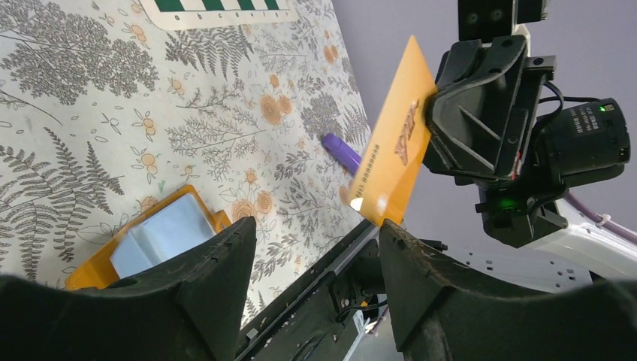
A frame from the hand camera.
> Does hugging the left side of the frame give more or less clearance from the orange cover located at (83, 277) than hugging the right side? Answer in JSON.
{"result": "less"}
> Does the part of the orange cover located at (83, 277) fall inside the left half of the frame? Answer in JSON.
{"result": "yes"}
